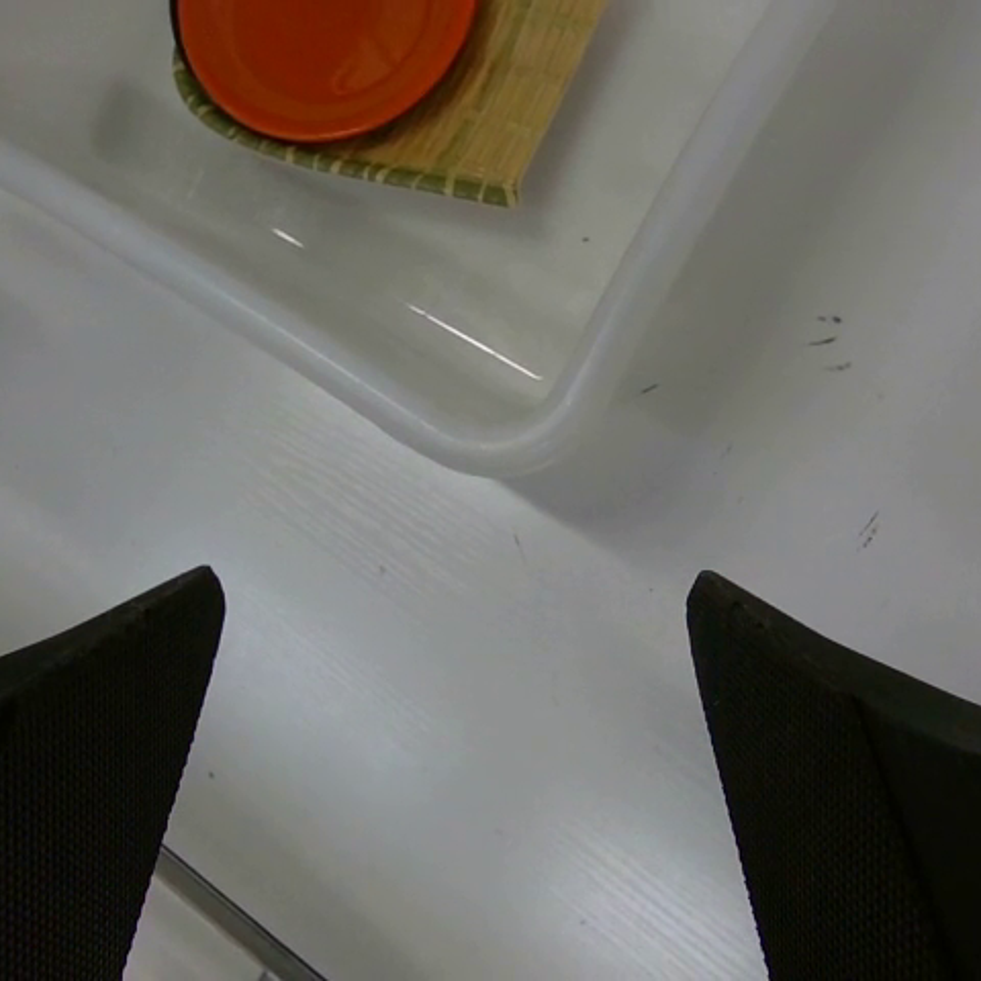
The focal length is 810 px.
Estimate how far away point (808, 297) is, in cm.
36.8
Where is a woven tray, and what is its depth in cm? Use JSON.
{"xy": [469, 144], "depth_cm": 36.9}
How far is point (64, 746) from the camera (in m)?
0.094
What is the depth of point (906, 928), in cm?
7.3
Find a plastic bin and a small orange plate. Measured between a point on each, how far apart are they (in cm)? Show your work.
Plastic bin: at (477, 328), depth ≈ 40.0 cm
Small orange plate: at (299, 70), depth ≈ 39.0 cm
Difference across the image ≈ 15.2 cm
Depth difference = 40.0 - 39.0 = 1.0 cm
Distance = sqrt(difference across the image^2 + depth difference^2) = sqrt(15.2^2 + 1.0^2) = 15.2 cm
